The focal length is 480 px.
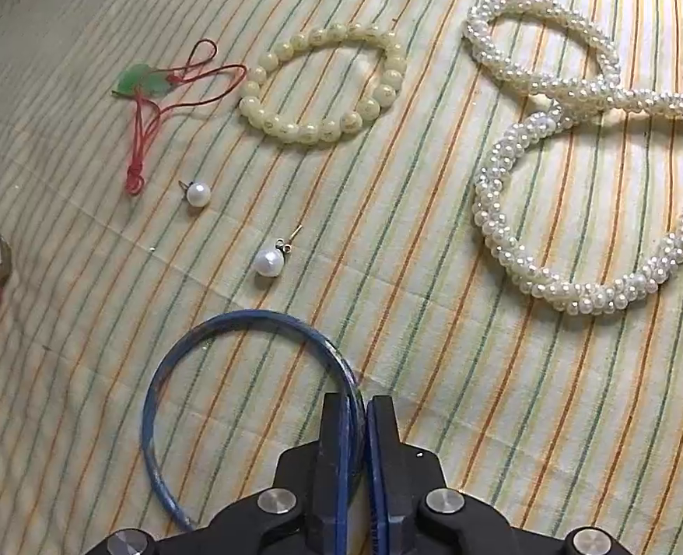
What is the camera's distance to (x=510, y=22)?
156 mm

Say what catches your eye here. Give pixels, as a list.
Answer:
- thick white pearl rope necklace (592, 175)
- thin blue bangle (219, 339)
- cream bead bracelet (320, 82)

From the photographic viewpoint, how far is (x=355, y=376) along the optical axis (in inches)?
4.99

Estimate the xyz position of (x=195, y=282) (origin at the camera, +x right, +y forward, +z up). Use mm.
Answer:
(-46, 147, -1)

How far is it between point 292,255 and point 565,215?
0.082 m

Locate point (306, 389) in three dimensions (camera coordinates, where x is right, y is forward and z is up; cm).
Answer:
(-0.9, 12.8, -3.1)

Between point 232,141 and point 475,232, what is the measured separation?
0.090 metres

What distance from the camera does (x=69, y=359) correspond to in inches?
5.84

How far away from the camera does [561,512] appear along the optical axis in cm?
10.3

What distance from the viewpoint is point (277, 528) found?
0.237 feet

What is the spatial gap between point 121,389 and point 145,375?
0.011 meters

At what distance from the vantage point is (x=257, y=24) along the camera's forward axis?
0.597ft

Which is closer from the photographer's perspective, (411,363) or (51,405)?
(411,363)

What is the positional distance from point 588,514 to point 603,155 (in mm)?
107

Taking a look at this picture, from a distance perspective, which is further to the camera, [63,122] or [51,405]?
[63,122]

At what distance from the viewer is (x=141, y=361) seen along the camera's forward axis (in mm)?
142

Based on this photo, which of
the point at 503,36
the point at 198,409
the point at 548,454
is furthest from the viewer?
the point at 503,36

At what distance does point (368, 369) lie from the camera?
0.127 meters
